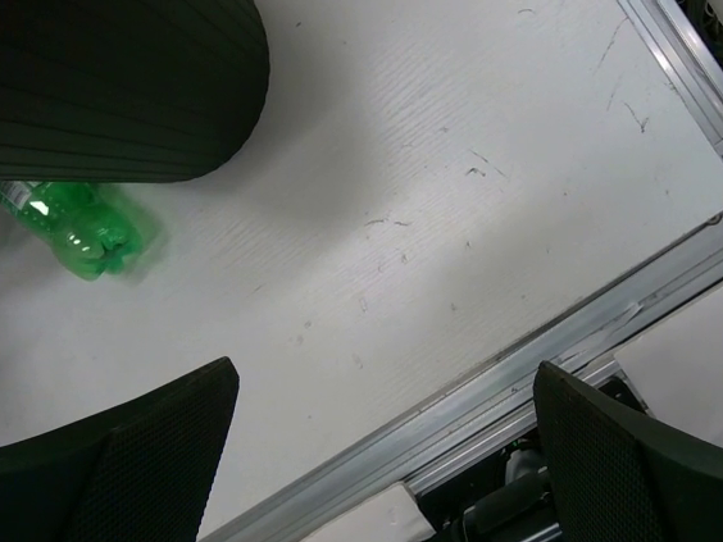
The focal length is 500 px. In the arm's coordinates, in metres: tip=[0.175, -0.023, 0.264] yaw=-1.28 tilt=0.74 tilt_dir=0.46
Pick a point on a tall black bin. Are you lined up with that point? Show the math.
Tall black bin: at (117, 90)
Where the gripper would land if lowered vertically: (447, 286)
Error right in the image ≈ -0.148 m
Error up in the image ≈ 0.109 m
Image right, in the arm's axes = (cos(yaw), sin(yaw)) = (cos(-1.28), sin(-1.28)) = (0.287, -0.958)
Image up, in the arm's axes = (-sin(yaw), cos(yaw)) = (0.958, 0.287)
Move = error right * image right + error up * image up = -0.148 * (0.287, -0.958) + 0.109 * (0.958, 0.287) = (0.062, 0.173) m
Target = tip + move = (0.175, -0.023) + (0.062, 0.173) = (0.237, 0.150) m
Distance to move = sqrt(0.062^2 + 0.173^2) = 0.184 m
Lined up (within 0.02 m)? 0.184 >= 0.02, so no
